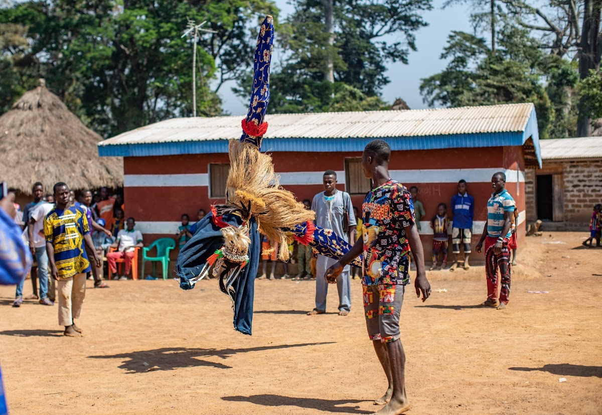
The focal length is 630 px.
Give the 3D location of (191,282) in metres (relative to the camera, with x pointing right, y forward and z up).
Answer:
(-1.02, 5.88, -0.70)

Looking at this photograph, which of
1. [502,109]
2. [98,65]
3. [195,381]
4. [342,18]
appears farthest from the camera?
[342,18]

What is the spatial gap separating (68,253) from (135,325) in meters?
1.47

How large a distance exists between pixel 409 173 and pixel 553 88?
23826 millimetres

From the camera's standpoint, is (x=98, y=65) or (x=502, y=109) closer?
(x=502, y=109)

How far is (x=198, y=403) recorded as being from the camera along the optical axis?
4.89m

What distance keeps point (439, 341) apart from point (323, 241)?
1.62 m

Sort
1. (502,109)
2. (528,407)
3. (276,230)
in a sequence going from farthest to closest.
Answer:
(502,109)
(276,230)
(528,407)

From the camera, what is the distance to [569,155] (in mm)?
19625

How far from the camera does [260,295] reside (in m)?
10.8

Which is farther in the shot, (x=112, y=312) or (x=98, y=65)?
(x=98, y=65)

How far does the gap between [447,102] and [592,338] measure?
25047 millimetres

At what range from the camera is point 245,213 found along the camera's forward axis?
6301mm

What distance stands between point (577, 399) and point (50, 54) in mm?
32918

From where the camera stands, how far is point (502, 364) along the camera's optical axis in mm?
5645

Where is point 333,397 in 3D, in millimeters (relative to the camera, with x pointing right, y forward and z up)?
(257, 4922, -1489)

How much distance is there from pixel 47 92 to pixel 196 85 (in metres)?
11.1

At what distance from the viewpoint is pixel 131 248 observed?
13.6m

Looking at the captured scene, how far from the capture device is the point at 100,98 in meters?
31.0

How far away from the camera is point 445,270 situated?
1212 centimetres

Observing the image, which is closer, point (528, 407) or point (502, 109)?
point (528, 407)

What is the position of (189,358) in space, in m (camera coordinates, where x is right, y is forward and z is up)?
(-1.15, 6.49, -1.55)

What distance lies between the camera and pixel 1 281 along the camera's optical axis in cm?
224
